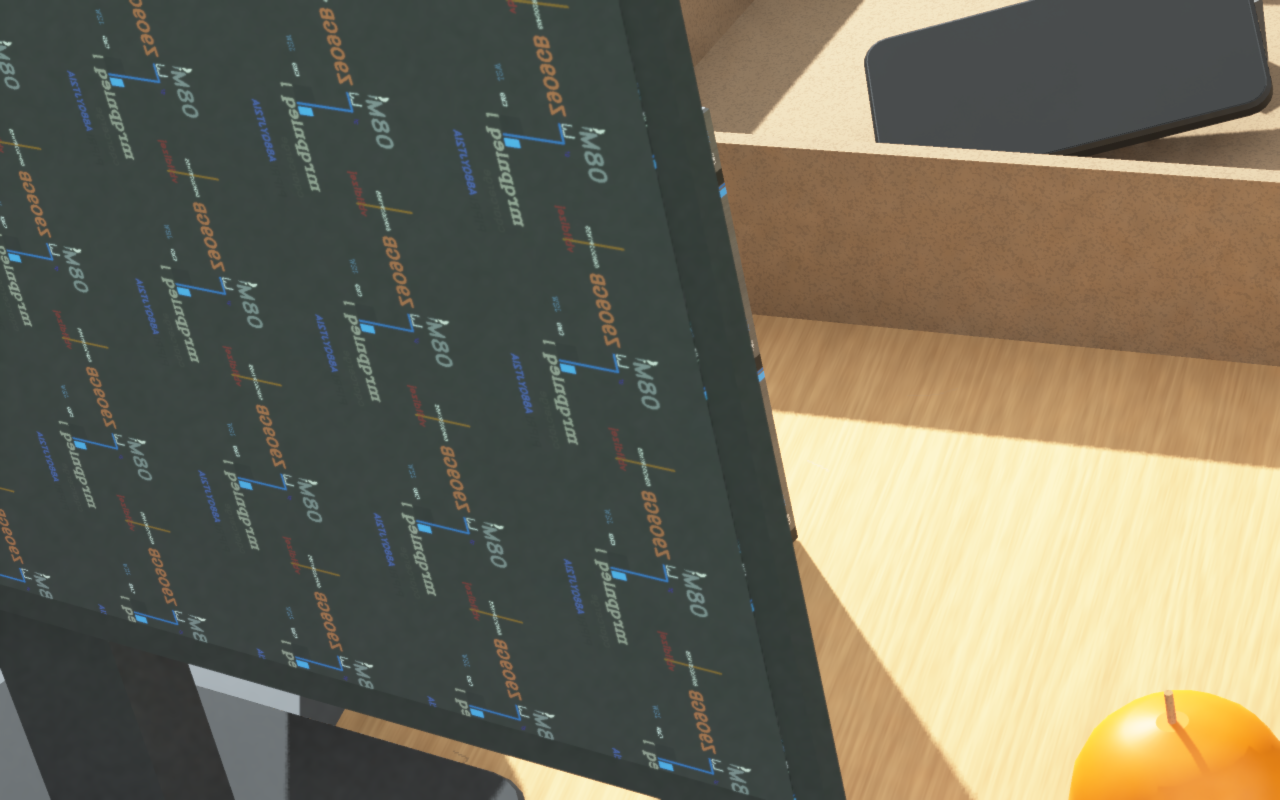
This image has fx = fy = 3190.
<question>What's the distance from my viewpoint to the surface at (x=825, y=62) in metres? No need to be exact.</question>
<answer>1.4</answer>
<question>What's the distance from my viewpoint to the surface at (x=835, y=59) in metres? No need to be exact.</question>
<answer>1.4</answer>
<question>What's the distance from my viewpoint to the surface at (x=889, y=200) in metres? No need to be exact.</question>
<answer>1.1</answer>
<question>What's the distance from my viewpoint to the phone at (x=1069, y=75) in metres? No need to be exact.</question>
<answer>1.2</answer>
